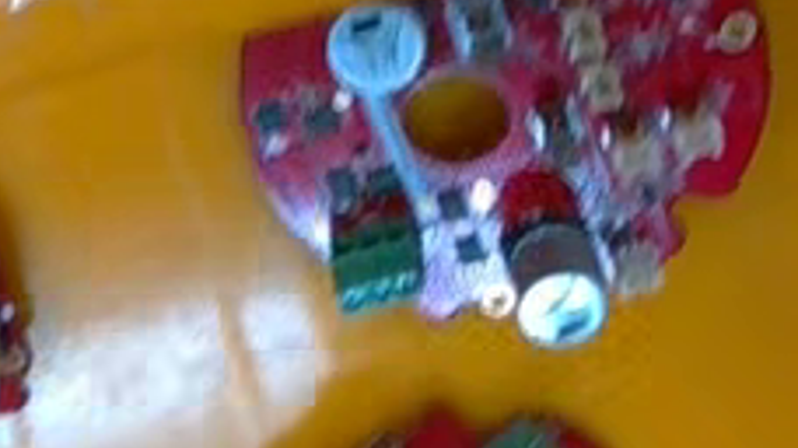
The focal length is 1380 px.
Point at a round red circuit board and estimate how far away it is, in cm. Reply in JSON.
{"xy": [593, 96], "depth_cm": 23.3}
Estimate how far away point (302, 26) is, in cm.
23.4
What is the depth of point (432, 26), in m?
0.23
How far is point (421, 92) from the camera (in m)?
0.24
